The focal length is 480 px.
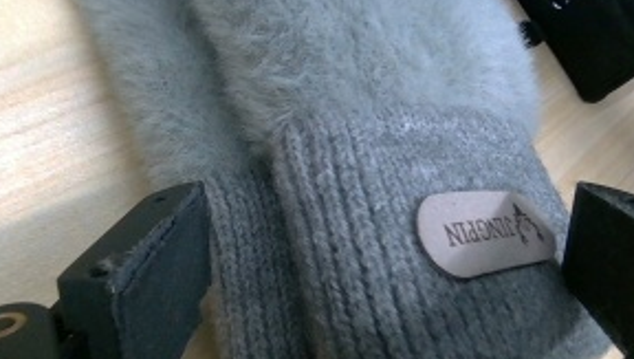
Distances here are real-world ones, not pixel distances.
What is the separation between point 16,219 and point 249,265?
0.061m

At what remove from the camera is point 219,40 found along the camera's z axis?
102mm

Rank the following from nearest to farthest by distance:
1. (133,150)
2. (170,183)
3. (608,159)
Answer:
(170,183) < (133,150) < (608,159)

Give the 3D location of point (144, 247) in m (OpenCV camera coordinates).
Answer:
(-0.025, 0.010, 0.071)

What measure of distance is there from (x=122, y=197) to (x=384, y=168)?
2.69 inches

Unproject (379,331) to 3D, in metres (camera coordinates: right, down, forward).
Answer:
(0.012, 0.029, 0.091)

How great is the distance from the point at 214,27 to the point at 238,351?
7.2 cm

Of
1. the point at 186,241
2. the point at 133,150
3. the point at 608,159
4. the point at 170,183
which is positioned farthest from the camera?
the point at 608,159

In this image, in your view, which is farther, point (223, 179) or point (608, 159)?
point (608, 159)

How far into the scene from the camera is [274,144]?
0.111m

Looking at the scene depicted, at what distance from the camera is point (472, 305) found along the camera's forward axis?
96 millimetres

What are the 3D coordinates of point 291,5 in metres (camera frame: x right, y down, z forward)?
(-0.006, -0.040, 0.111)

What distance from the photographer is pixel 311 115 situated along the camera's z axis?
10.8 cm

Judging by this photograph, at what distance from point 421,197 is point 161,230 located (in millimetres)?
54

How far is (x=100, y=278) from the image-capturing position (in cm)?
6.3

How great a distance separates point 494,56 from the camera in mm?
129

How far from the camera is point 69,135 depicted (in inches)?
4.96

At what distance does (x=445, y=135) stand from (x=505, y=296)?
0.128 feet

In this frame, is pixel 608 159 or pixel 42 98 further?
pixel 608 159

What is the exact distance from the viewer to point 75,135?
0.416ft

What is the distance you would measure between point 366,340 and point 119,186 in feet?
0.246

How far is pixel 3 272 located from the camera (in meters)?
0.111
